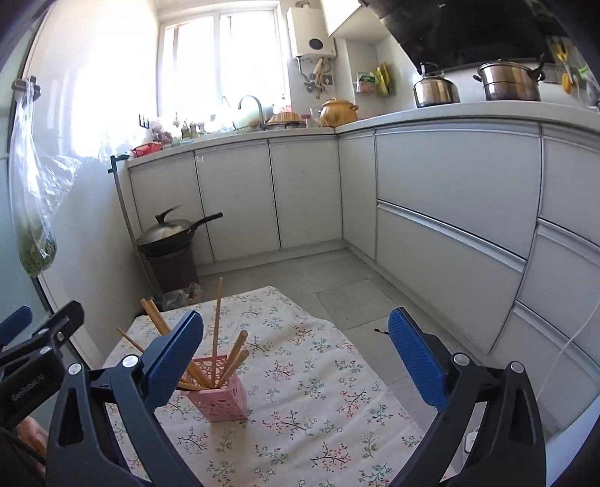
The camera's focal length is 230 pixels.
<question>From the surface at (399, 265), how far is the surface at (451, 120)? Report lengths in inches. Tell me briefly.</question>
<answer>Just about 25.2 inches.</answer>
<question>Based on this photo, what's the distance between the surface at (372, 360) and the surface at (413, 353)? Report lengths in inches. Answer in a sentence.</question>
<answer>My estimate is 28.0 inches.</answer>
<question>Depth of the surface at (372, 360) from the viewer? Report lengths in inches. Answer in a sentence.</question>
<answer>The surface at (372, 360) sits about 26.7 inches away.</answer>
<question>the depth at the surface at (451, 120)? Report lengths in inches. Tell me briefly.</question>
<answer>Close to 18.9 inches.</answer>
